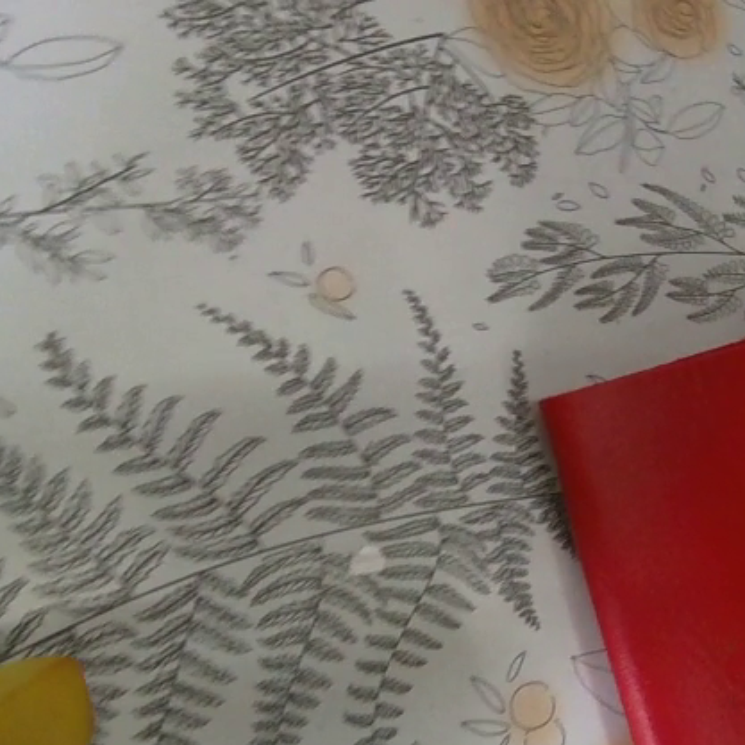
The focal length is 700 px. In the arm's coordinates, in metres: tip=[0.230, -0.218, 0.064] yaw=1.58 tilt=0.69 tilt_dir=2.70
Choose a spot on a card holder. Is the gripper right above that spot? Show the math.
Card holder: at (719, 554)
Spot straight below the gripper: (349, 638)
Offset right in the picture ≈ 0.079 m
Offset up in the picture ≈ 0.015 m
Picture right, in the arm's axes = (cos(yaw), sin(yaw)) = (cos(1.58), sin(1.58)) = (-0.009, 1.000)
Picture up, in the arm's axes = (-sin(yaw), cos(yaw)) = (-1.000, -0.009)
Move = offset right × picture right + offset up × picture up = 0.079 × (-0.009, 1.000) + 0.015 × (-1.000, -0.009) = (-0.016, 0.079) m
Target = tip + move = (0.230, -0.218) + (-0.016, 0.079) = (0.214, -0.139) m
Distance to move = √((-0.016)² + 0.079²) = 0.081 m
Lined up (within 0.02 m)? 0.081 ≥ 0.02, so no
